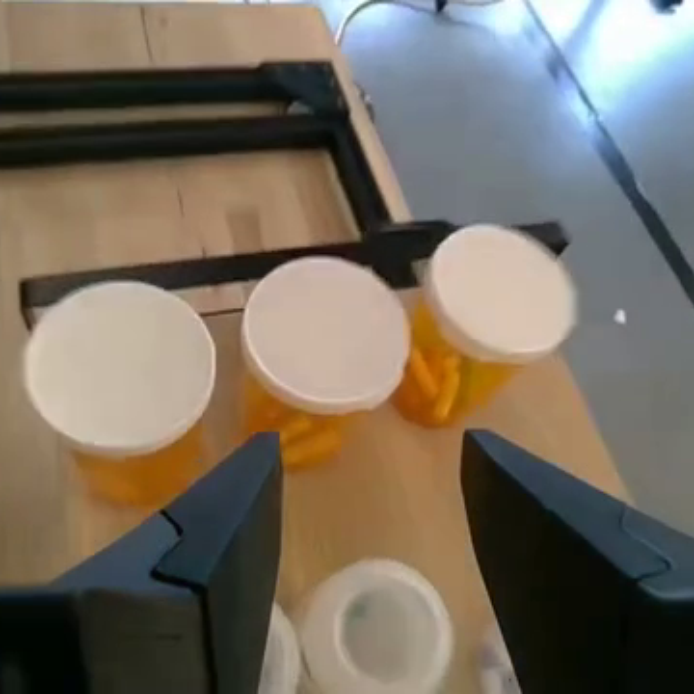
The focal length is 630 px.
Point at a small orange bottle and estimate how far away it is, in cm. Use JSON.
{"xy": [492, 320], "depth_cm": 17.8}
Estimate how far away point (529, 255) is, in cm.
19.3
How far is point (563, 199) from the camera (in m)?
1.806
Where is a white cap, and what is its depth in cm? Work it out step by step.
Location: (120, 357)
Edges: (26, 369), (214, 369)
Apparent size = 214 - 26 = 188 px
Physical size ≈ 4.4 cm
Distance from the camera = focal length * physical size / apparent size = 630 * 4.4 / 188 = 14.7 cm
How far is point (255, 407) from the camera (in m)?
0.183
